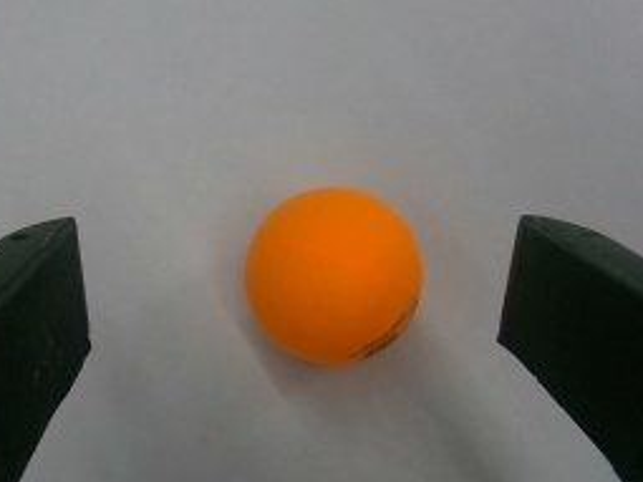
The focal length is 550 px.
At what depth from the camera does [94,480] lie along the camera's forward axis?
0.437 ft

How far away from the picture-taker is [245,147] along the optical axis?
0.157 meters

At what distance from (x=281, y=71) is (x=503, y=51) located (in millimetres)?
65

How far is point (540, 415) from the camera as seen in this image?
0.144m

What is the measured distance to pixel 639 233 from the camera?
15.7 centimetres

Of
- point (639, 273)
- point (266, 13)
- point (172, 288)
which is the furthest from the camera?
point (266, 13)

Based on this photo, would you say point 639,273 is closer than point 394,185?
Yes

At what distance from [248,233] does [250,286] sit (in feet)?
0.100

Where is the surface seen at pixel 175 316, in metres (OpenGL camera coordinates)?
(-0.040, -0.021, -0.145)

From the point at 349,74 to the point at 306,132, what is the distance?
0.072ft

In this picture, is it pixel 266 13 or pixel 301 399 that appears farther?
pixel 266 13

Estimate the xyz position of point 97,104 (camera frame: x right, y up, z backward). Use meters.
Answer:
(-0.067, 0.041, -0.158)

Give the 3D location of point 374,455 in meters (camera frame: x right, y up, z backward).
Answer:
(0.013, -0.054, -0.139)

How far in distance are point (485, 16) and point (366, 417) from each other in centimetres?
12.1

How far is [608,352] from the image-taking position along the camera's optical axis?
83 millimetres

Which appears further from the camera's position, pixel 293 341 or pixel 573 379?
pixel 293 341

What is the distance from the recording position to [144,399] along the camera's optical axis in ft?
0.455

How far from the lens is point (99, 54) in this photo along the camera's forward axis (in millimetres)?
162

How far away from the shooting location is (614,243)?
0.092 meters

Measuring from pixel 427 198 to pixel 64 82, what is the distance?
0.370 ft

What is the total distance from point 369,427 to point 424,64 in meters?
0.104

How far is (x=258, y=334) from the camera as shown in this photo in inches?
5.70

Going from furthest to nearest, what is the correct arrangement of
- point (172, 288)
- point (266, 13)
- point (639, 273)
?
point (266, 13) → point (172, 288) → point (639, 273)
